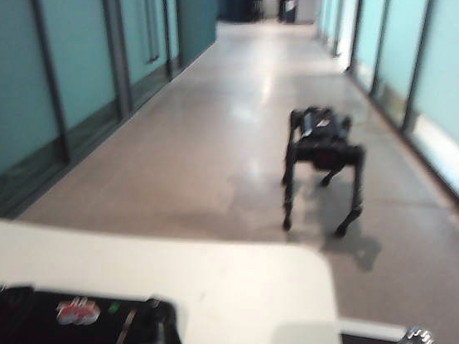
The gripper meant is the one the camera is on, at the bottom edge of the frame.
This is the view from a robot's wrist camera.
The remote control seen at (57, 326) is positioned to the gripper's left.
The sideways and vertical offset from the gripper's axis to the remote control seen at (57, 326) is 5.7 inches left and 10.2 inches down.
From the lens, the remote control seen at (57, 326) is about 15.8 inches away.
